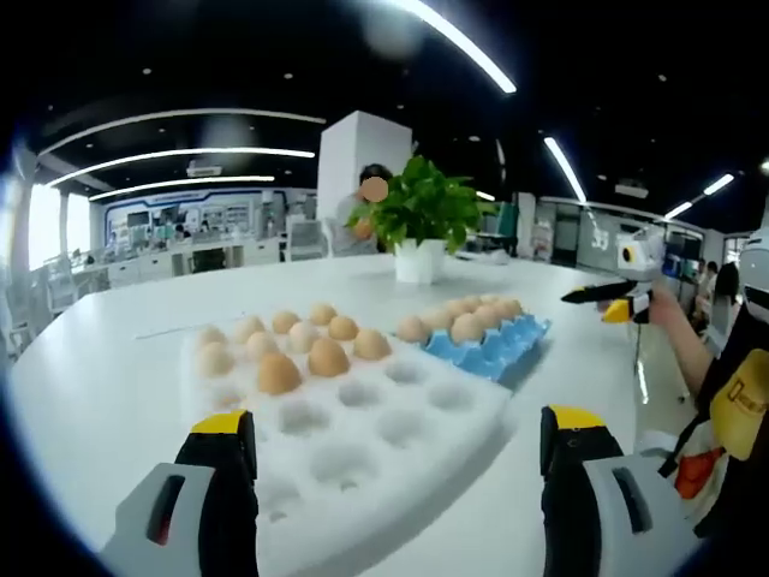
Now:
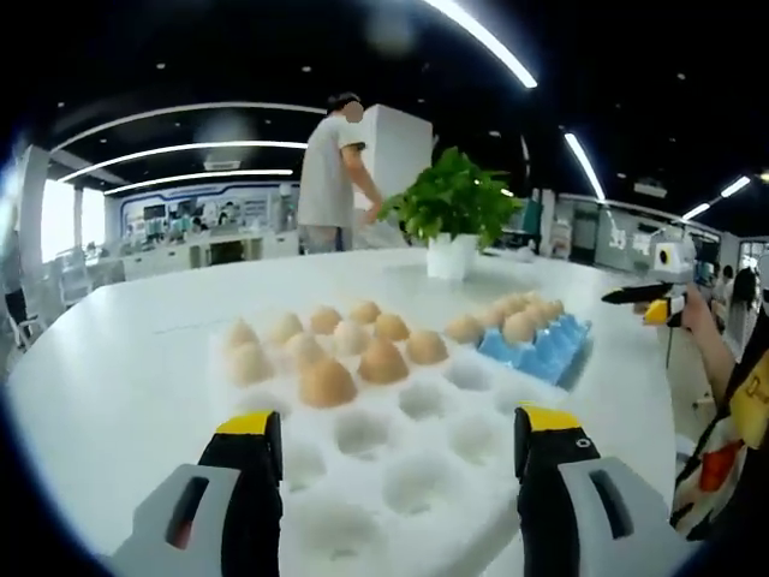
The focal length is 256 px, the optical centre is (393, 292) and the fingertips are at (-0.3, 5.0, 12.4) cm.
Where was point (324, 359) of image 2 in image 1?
[275, 354]
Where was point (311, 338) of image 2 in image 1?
[271, 338]
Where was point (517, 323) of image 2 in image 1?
[465, 324]
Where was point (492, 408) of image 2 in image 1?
[425, 400]
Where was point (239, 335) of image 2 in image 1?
[207, 337]
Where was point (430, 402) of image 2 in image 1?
[366, 393]
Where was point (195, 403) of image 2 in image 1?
[170, 399]
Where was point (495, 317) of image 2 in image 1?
[445, 318]
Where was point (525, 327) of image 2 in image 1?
[474, 327]
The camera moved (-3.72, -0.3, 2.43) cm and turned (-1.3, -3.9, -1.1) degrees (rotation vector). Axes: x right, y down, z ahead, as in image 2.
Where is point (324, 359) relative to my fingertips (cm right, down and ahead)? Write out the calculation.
In image 1: (275, 354)
Lens distortion: too large to triangulate
Depth by eye: about 18.4 cm
Right of the camera: about -5.2 cm
Down from the camera: about 5.0 cm
From the fingertips = (right, down, depth) - fingertips = (-5.2, 5.0, 18.4) - (-0.3, 5.0, 12.4) = (-4.9, 0.0, 6.0) cm
Between the fingers? no
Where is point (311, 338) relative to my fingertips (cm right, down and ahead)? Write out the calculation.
In image 1: (271, 338)
Lens distortion: too large to triangulate
Depth by eye: about 22.1 cm
Right of the camera: about -7.4 cm
Down from the camera: about 4.1 cm
From the fingertips = (right, down, depth) - fingertips = (-7.4, 4.1, 22.1) - (-0.3, 5.0, 12.4) = (-7.1, -0.9, 9.7) cm
Between the fingers? no
